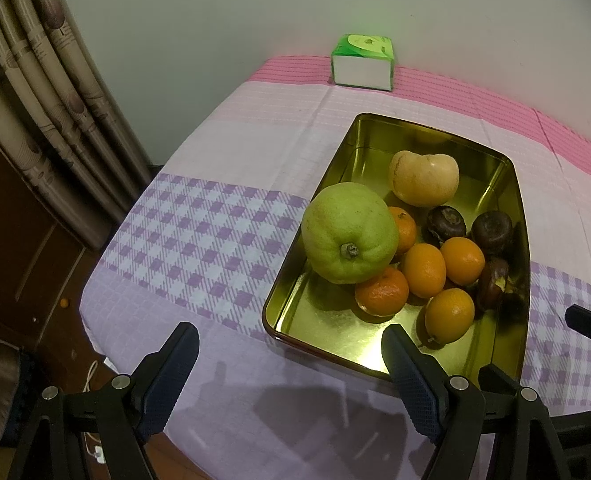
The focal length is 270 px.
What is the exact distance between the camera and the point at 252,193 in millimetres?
275

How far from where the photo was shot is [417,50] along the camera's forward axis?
1.269ft

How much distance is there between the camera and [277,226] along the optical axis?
24.9 cm

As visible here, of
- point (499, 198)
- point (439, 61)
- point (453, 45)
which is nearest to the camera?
point (499, 198)

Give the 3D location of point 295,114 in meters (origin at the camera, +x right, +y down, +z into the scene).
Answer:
(0.001, -0.174, 0.350)

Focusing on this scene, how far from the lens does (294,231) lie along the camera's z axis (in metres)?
0.244

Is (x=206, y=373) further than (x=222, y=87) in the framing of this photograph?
No

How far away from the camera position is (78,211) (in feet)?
2.477

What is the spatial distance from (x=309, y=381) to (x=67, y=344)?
41.66 inches

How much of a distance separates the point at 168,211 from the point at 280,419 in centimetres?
23.5

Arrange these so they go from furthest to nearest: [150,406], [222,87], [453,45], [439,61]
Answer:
1. [222,87]
2. [439,61]
3. [453,45]
4. [150,406]

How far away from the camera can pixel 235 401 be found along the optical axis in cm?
17.0

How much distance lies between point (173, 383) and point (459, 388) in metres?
0.095

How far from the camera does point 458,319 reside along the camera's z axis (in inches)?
6.09

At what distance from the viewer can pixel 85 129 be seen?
2.216 feet

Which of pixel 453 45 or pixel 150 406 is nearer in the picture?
pixel 150 406

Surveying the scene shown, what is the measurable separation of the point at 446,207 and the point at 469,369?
0.455 ft

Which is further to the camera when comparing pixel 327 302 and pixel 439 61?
pixel 439 61

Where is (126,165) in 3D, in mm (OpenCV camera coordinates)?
(-677, -309, 923)

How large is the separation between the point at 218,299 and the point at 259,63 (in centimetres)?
55.4

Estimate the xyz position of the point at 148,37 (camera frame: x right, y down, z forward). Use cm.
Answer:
(-38.3, -55.1, 49.9)

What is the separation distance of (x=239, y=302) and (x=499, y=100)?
0.555 meters

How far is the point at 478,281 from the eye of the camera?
0.175m
